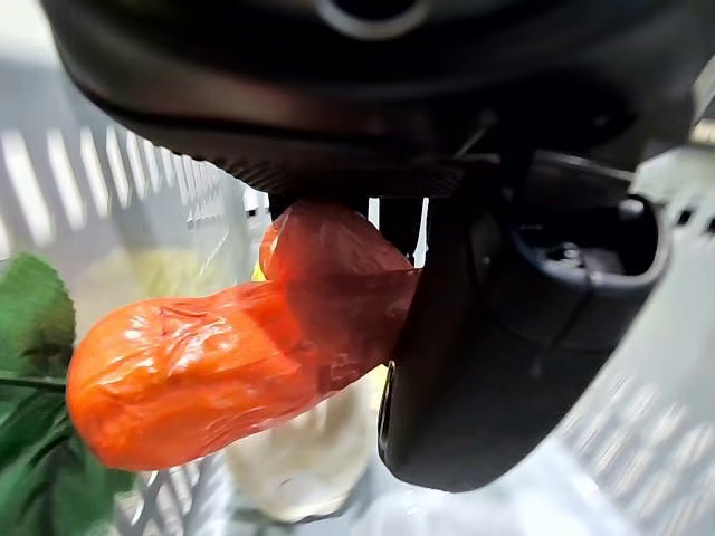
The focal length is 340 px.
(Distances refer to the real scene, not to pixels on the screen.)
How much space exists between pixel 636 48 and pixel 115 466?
11.9 centimetres

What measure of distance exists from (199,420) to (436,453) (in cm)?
5.5

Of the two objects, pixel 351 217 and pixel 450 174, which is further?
pixel 351 217

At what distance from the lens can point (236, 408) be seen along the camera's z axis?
0.07m

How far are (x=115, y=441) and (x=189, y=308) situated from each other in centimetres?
3.2

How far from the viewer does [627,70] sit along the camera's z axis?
0.04 metres

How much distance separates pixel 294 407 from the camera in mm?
74

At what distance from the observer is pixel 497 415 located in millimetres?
71

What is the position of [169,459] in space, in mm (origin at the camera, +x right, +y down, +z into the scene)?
(-47, 40, 77)

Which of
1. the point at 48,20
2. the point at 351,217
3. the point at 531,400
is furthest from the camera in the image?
the point at 351,217

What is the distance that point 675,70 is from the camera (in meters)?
0.04

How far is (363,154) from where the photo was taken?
0.06 meters

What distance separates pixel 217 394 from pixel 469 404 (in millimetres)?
53

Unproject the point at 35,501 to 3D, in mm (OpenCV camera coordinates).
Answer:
(-121, 78, 117)

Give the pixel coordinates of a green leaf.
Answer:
(29, 335)

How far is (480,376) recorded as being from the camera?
6.5 cm

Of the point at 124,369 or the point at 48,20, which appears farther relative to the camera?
the point at 124,369

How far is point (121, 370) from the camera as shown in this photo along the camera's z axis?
0.07 metres
